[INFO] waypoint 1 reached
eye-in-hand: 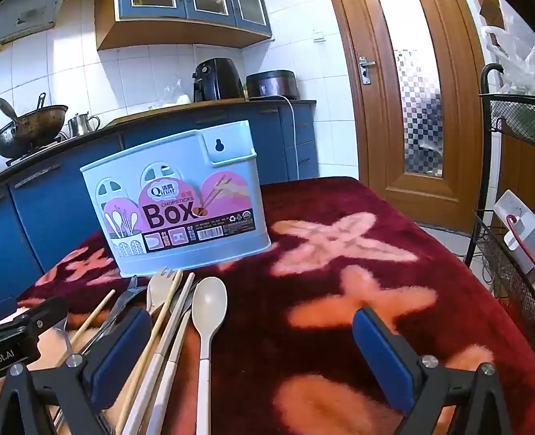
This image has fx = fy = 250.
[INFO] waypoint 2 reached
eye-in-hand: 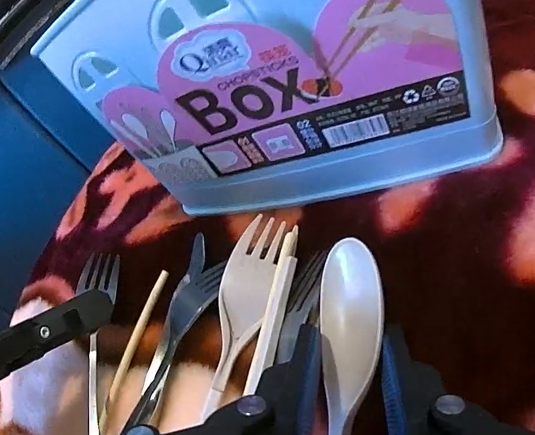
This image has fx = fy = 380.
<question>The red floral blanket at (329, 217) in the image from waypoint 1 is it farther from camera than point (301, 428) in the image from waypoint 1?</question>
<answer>Yes.</answer>
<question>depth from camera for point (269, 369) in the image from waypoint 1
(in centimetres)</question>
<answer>It's 12.1 centimetres away.</answer>
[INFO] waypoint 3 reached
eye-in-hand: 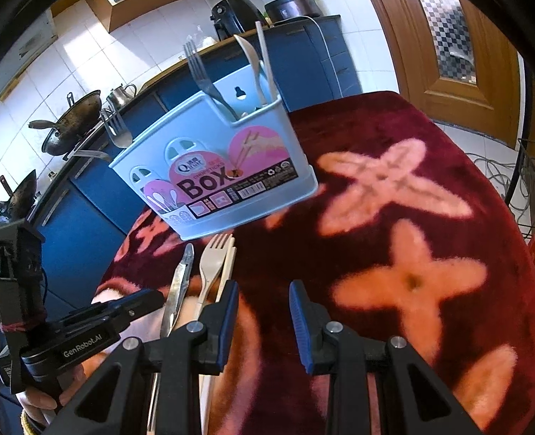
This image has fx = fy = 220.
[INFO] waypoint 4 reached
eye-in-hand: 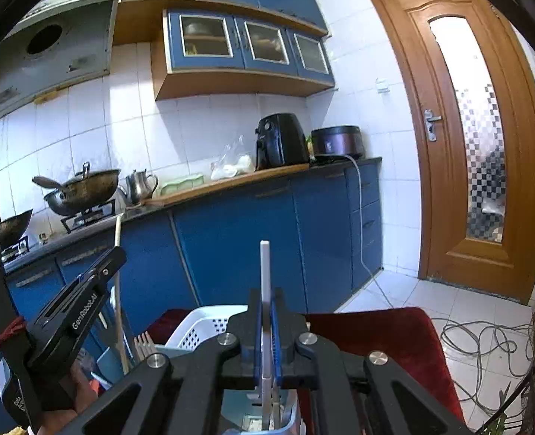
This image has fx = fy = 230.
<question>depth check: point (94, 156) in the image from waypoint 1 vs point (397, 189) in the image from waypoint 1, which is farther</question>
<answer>It would be point (397, 189) in the image from waypoint 1.</answer>
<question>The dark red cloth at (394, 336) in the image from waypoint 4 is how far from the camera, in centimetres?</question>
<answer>I'd estimate 28.4 centimetres.</answer>
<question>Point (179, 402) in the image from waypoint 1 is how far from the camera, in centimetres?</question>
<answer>Depth: 10.2 centimetres.</answer>
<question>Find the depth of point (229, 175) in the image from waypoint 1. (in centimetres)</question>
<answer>Somewhere near 23.3 centimetres.</answer>
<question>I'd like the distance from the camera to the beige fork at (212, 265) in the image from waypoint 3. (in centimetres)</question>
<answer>Around 19.6 centimetres.</answer>
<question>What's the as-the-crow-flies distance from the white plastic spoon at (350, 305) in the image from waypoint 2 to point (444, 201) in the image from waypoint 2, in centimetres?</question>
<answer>The distance is about 6.3 centimetres.</answer>
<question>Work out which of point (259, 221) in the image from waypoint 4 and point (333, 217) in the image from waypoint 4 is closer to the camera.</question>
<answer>Point (259, 221) in the image from waypoint 4 is nearer the lens.</answer>
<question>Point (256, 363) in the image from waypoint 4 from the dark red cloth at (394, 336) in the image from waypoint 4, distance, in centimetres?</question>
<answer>Somewhere around 32.2 centimetres.</answer>
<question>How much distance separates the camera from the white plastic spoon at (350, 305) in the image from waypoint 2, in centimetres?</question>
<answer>The camera is 11.6 centimetres from the white plastic spoon at (350, 305) in the image from waypoint 2.</answer>
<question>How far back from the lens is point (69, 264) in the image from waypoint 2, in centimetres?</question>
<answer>It's 27.4 centimetres away.</answer>
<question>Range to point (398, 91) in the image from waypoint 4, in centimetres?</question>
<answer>The depth is 104.2 centimetres.</answer>
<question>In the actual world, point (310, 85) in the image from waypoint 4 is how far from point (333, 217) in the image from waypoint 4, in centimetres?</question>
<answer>approx 90.0 centimetres</answer>
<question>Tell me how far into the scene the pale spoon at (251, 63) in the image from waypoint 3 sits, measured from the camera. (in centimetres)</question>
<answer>About 16.2 centimetres from the camera.</answer>
